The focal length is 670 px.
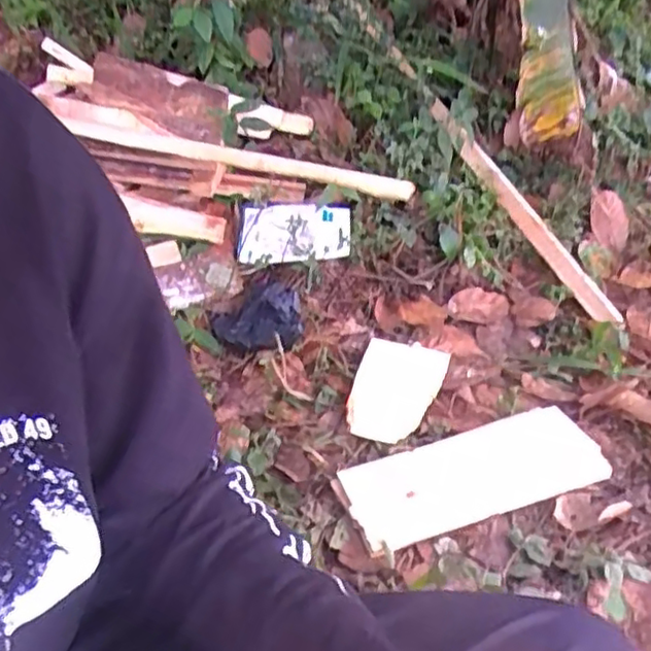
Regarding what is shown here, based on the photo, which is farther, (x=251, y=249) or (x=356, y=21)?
(x=356, y=21)

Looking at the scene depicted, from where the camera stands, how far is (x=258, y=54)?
1.334 m

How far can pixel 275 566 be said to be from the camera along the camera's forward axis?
35.0 cm

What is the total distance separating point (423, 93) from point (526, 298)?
18.67 inches

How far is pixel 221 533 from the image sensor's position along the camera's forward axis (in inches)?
14.56

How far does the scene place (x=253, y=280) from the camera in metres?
1.133

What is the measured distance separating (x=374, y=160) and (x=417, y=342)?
1.224ft

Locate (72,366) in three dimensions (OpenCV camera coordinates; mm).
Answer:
(-108, 17, 285)

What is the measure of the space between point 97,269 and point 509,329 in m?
0.883

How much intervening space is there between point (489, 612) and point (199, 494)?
0.200 m

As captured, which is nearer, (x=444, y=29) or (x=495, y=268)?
(x=495, y=268)

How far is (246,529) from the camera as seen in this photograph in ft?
1.224

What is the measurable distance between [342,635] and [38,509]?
15.2cm

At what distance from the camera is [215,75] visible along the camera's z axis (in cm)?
132.3

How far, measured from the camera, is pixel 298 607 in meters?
0.326

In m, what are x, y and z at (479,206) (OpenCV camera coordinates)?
(0.255, -0.197, 1.107)

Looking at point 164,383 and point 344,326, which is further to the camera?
point 344,326

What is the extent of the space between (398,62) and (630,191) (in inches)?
20.49

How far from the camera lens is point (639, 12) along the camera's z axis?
1.516 metres

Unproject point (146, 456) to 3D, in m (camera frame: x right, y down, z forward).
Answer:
(-0.092, 0.068, 0.345)

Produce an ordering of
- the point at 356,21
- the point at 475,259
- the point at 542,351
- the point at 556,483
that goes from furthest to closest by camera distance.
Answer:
the point at 356,21
the point at 475,259
the point at 542,351
the point at 556,483

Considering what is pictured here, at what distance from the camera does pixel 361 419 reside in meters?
1.038

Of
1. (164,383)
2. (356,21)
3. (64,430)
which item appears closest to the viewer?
(64,430)
